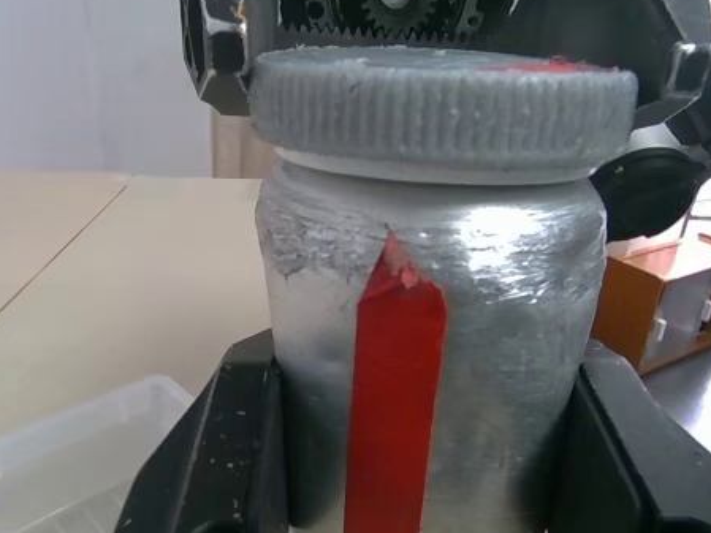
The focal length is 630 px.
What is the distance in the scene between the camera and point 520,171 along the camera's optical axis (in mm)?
62

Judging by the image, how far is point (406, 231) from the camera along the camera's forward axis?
0.208 feet

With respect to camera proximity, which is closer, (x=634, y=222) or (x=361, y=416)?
(x=361, y=416)

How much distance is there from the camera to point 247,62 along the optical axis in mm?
67

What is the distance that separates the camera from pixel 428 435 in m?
0.07

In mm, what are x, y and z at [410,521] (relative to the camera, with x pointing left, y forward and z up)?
(-6, 68, -29)

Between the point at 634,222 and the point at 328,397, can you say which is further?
the point at 634,222

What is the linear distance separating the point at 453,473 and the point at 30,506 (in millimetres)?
228

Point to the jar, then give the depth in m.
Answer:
(475, 400), 0.068 m

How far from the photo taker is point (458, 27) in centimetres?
12.4

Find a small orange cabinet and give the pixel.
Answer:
[672,296]

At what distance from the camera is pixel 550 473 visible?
0.08 m

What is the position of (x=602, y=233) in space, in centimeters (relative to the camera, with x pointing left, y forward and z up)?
(-2.8, 7.2, 0.4)

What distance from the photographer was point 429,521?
7.2 cm

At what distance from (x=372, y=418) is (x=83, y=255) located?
0.45m

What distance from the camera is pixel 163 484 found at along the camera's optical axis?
0.06 m

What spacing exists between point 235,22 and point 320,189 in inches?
0.74

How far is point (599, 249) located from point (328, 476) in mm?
42
